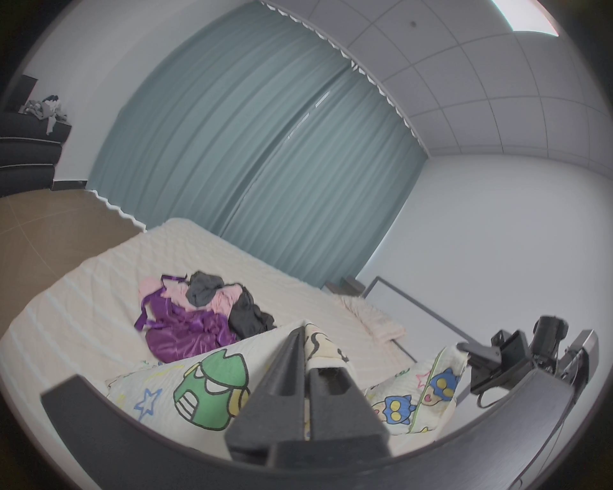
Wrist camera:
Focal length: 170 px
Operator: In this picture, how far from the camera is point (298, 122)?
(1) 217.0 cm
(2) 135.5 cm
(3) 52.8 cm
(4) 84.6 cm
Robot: (2) 135.5 cm
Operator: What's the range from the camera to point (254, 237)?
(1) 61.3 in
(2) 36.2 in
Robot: (1) 61.3 in
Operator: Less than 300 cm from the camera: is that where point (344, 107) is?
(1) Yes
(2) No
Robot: (1) Yes
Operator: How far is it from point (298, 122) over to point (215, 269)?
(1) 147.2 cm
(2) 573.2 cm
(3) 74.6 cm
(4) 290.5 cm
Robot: (1) 147.2 cm
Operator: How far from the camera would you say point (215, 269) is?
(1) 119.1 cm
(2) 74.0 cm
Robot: (2) 74.0 cm
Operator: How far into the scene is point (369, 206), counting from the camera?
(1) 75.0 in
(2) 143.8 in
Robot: (1) 75.0 in
